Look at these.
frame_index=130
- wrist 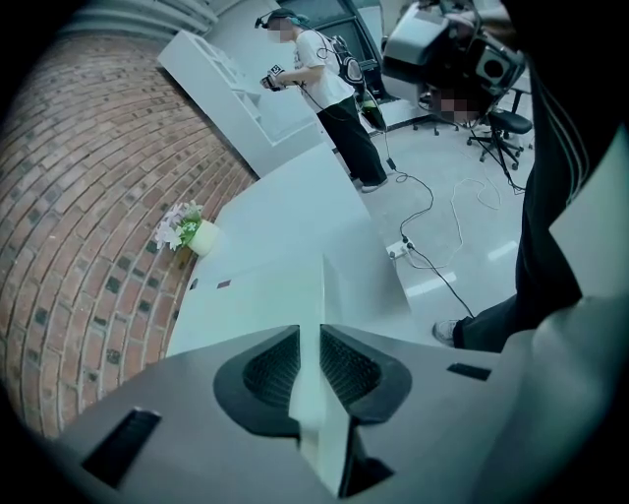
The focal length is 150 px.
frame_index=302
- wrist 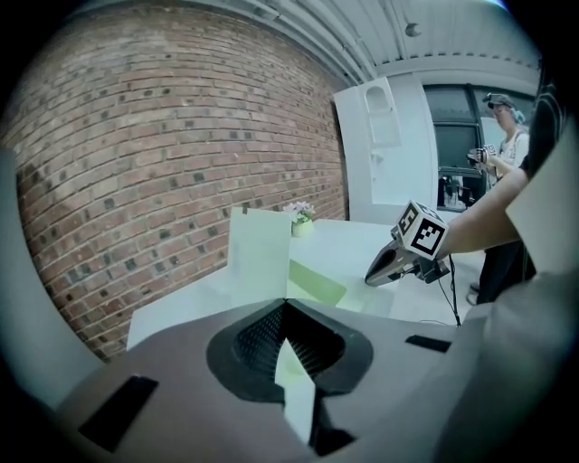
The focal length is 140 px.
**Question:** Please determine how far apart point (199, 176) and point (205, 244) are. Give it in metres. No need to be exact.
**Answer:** approx. 0.29 m

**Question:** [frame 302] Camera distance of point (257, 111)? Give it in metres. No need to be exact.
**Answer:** approx. 0.59 m

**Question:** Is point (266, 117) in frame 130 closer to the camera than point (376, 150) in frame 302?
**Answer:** yes

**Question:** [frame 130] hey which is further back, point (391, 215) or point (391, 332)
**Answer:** point (391, 215)

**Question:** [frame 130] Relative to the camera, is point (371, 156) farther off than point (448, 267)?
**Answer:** yes

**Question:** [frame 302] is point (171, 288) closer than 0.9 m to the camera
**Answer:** yes

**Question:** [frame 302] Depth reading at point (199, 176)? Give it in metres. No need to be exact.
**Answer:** approx. 0.48 m

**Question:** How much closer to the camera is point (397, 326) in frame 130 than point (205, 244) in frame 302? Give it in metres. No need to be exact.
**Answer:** 0.40 m

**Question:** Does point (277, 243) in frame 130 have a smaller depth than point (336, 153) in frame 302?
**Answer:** yes

